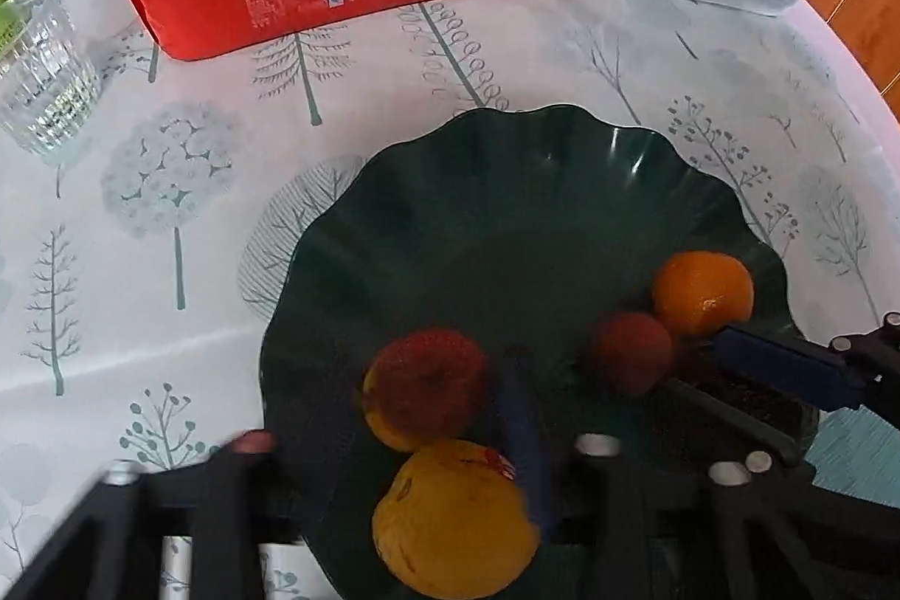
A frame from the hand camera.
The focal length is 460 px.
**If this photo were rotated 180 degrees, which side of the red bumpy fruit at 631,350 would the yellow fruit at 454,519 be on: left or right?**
right

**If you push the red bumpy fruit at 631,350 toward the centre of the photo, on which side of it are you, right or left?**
right

